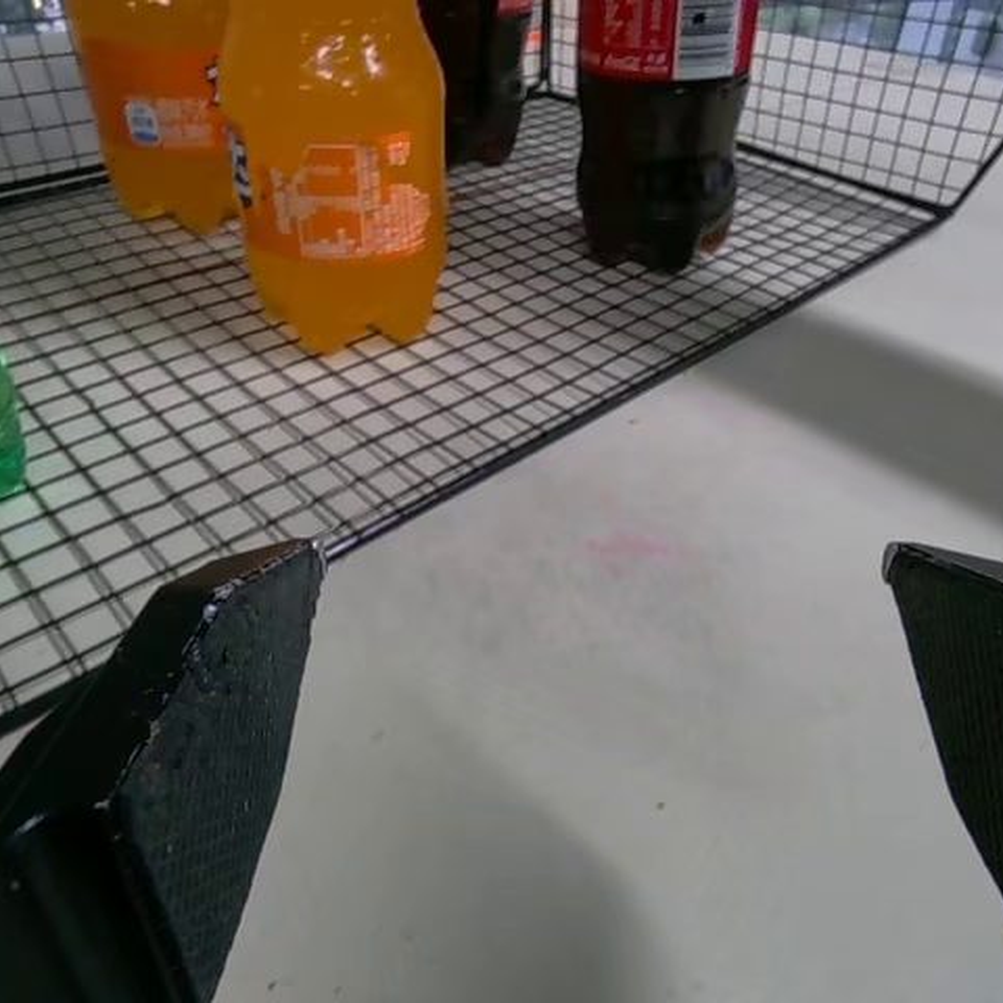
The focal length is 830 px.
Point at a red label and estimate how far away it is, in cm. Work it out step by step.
Location: (632, 40)
Edge pixels: (579, 40), (753, 40)
Size in the image = 753 - 579 = 174 px
Physical size ≈ 6.0 cm
Distance from the camera = focal length * physical size / size in the image = 830 * 6.0 / 174 = 28.6 cm
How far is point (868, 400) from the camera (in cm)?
26.2
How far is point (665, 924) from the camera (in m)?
0.14
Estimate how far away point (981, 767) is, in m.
0.08
